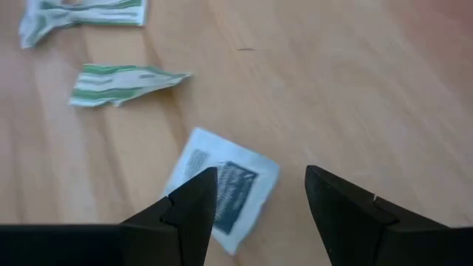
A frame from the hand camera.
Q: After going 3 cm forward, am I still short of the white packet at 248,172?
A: No.
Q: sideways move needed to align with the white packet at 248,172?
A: Left: 0.5 cm.
